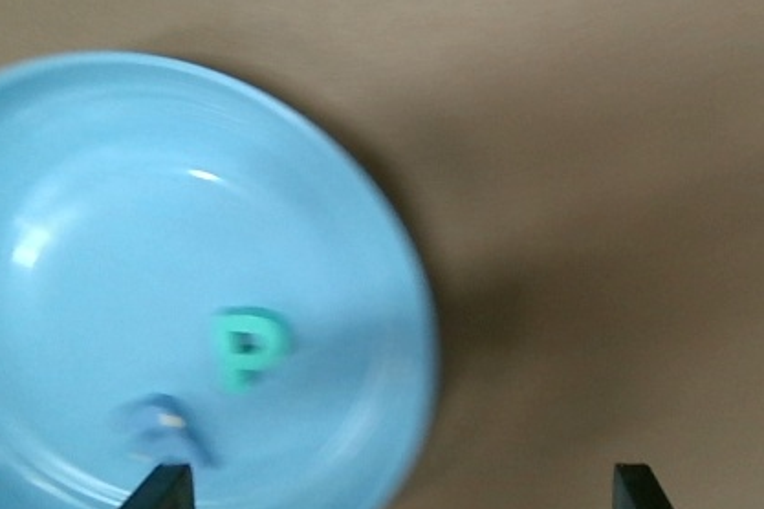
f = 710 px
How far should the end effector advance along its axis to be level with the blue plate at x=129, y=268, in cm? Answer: About 9.2 cm.
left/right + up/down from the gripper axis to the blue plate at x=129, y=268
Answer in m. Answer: 0.105 m to the left, then 0.034 m up.
